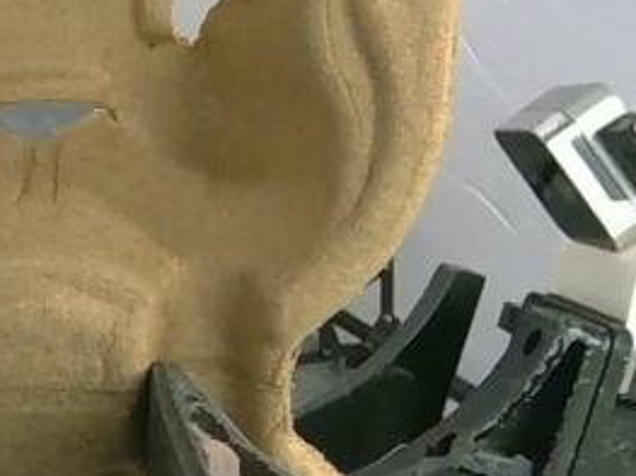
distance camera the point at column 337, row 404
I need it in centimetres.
33.8
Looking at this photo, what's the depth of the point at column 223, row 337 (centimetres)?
14.6
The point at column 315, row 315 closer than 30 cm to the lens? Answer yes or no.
yes
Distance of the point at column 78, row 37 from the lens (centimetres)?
16.0
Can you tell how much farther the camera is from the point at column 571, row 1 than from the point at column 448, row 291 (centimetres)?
40.5
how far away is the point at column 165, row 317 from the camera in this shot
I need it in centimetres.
14.4
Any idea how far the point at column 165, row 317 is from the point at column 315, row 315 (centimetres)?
2.0
